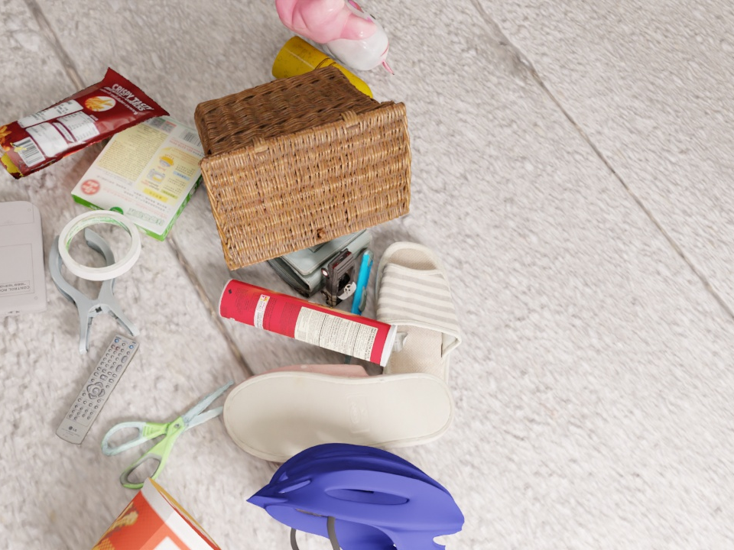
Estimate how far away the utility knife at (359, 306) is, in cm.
91.7
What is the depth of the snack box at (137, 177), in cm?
94.2
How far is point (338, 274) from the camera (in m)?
0.872
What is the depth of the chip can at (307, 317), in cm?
85.7
